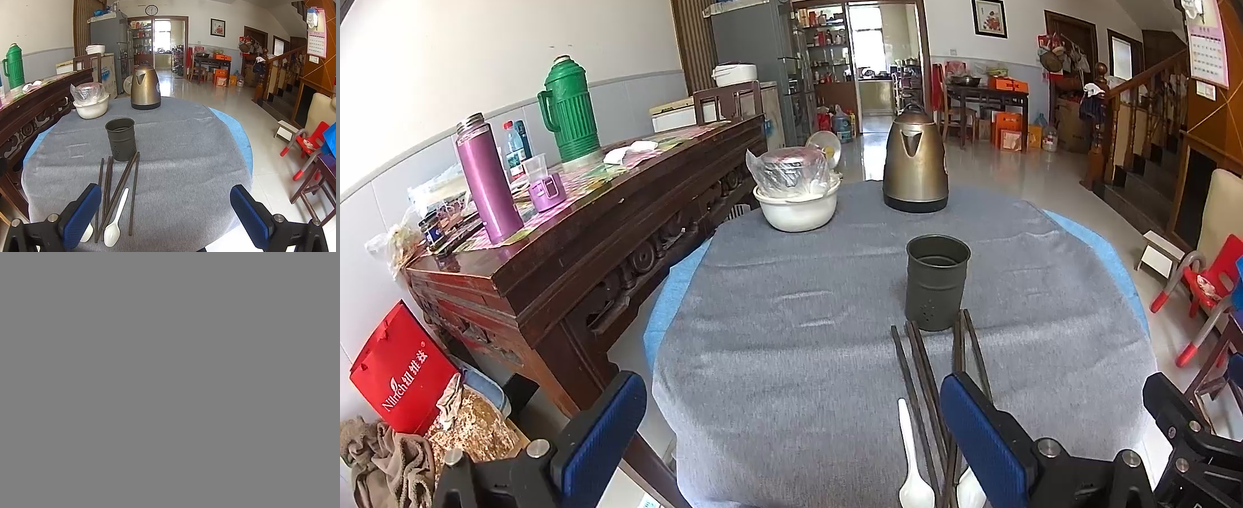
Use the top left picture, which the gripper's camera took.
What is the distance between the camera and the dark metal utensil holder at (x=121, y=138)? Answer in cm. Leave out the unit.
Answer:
38.8
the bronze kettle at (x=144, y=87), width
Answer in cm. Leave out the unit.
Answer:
13.7
